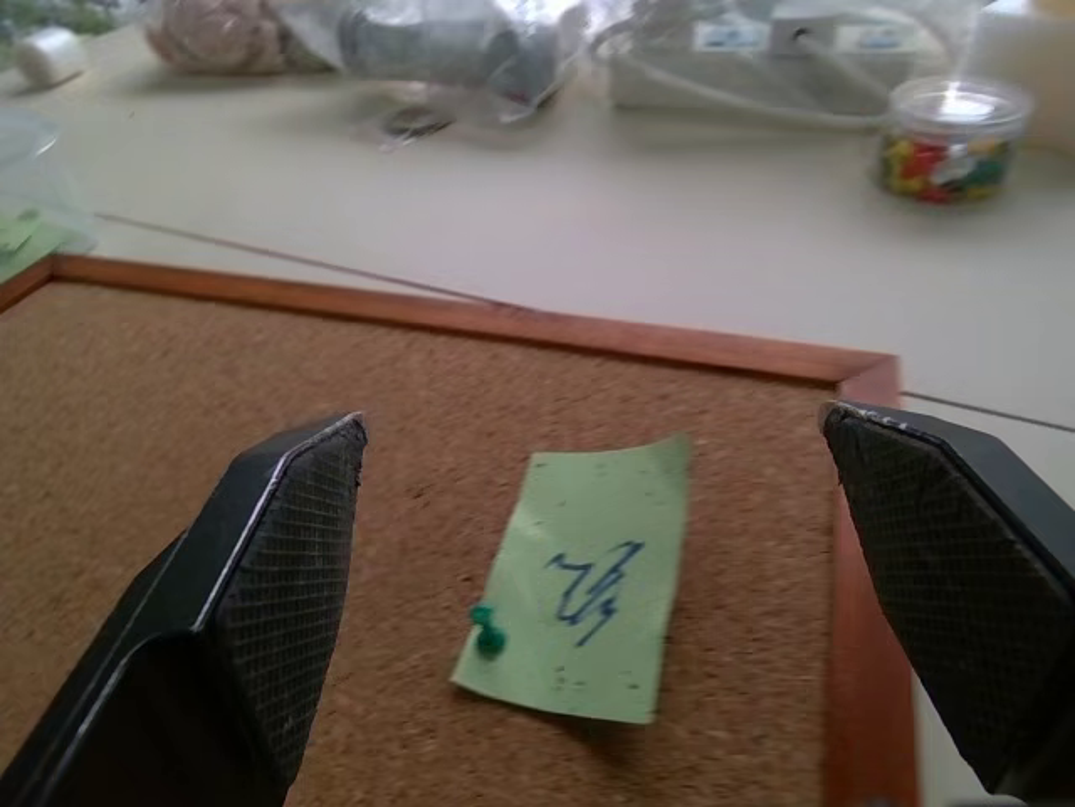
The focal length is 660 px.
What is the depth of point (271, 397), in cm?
24.1
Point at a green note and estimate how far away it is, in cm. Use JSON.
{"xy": [590, 579], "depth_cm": 17.3}
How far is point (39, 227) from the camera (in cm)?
34.0
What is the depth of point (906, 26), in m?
0.383
